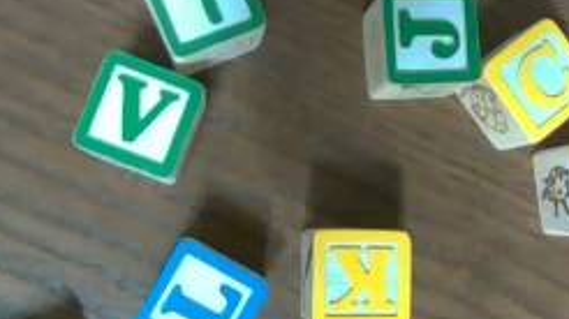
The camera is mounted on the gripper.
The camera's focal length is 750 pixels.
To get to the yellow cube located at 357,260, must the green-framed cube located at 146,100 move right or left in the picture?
right
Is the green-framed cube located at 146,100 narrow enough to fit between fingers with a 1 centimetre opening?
nope
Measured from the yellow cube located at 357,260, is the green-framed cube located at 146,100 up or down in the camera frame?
up
